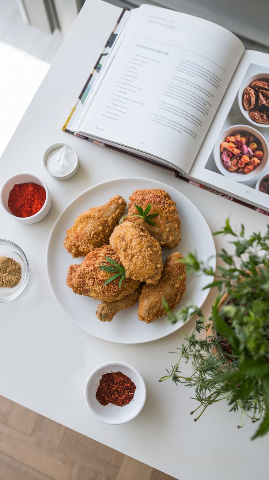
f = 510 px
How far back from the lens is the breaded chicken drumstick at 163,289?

Roughly 78.4cm.

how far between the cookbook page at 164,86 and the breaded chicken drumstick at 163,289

Roughly 33.5cm.

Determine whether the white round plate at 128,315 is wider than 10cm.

Yes.

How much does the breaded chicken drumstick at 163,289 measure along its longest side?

Roughly 11.9cm.

